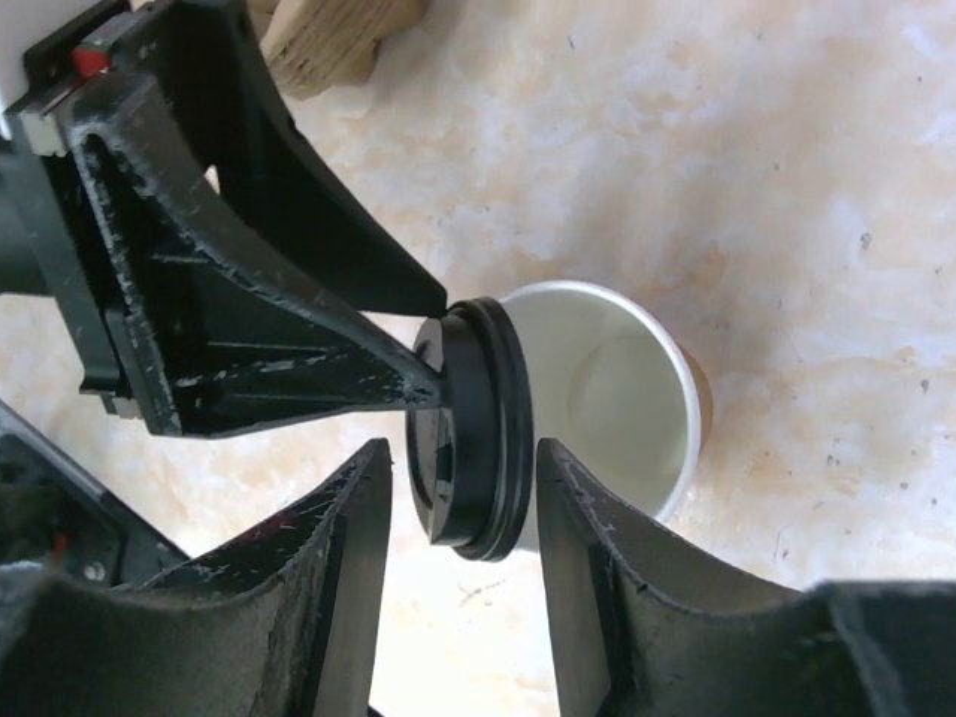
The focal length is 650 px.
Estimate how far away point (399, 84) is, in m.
0.352
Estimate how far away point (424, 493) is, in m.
0.219
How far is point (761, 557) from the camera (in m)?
0.257
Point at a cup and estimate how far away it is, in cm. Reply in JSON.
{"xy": [614, 395], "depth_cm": 28.7}
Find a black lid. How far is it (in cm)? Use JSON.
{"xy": [469, 439], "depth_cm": 19.0}
